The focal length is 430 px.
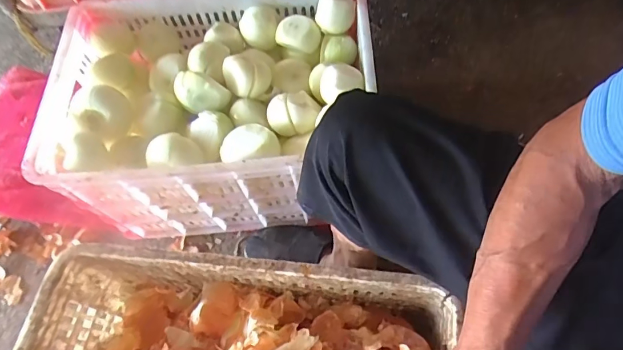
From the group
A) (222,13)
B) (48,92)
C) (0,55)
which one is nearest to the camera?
(48,92)

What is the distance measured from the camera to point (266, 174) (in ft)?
1.954

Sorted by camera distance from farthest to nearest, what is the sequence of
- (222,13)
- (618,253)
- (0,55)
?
1. (0,55)
2. (222,13)
3. (618,253)

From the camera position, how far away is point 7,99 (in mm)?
775

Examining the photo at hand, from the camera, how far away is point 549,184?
314 mm

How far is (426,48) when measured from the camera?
861 millimetres

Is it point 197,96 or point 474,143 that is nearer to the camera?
point 474,143

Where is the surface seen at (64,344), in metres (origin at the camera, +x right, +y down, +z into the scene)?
(-0.300, 0.207, 0.549)

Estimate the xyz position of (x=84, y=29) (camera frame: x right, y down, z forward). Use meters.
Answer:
(-0.352, -0.227, 0.685)

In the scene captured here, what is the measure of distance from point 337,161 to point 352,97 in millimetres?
66

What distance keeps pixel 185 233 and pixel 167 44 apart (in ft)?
1.074

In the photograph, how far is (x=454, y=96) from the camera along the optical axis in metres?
0.864

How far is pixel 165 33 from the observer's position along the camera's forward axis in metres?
0.708

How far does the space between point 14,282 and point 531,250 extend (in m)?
0.817

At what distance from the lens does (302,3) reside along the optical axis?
0.664 metres

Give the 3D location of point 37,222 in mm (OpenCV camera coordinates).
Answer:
(-478, 82, 786)

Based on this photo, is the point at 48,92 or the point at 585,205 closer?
the point at 585,205

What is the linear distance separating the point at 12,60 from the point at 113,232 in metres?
0.427

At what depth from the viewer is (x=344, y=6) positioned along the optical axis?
2.096 ft

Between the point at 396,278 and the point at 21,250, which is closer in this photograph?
the point at 396,278

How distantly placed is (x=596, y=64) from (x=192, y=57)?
0.797 m

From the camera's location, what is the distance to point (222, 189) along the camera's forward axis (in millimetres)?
646

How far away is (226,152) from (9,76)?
509 mm
